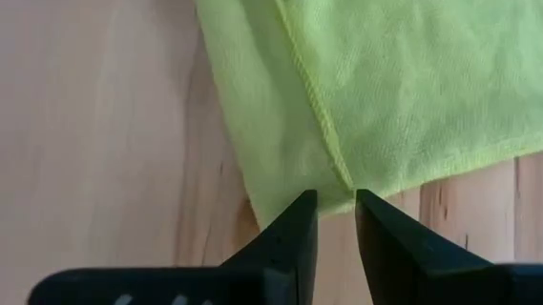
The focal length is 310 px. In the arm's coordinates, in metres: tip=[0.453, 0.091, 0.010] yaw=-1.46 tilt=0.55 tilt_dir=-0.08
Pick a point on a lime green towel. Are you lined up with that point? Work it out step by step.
Lime green towel: at (399, 80)
Where the gripper would land: (328, 202)
Error right in the picture ≈ 0.032 m
Error up in the picture ≈ 0.053 m
Picture right, in the arm's axes = (cos(yaw), sin(yaw)) = (cos(-1.46), sin(-1.46)) = (0.111, -0.994)
Picture up, in the arm's axes = (-sin(yaw), cos(yaw)) = (0.994, 0.111)
Move = error right × picture right + error up × picture up = 0.032 × (0.111, -0.994) + 0.053 × (0.994, 0.111) = (0.056, -0.026) m
New position = tip + move = (0.453, 0.091) + (0.056, -0.026) = (0.509, 0.065) m
Distance to move = √(0.056² + (-0.026)²) = 0.062 m
Lined up (within 0.02 m)? 0.062 ≥ 0.02, so no
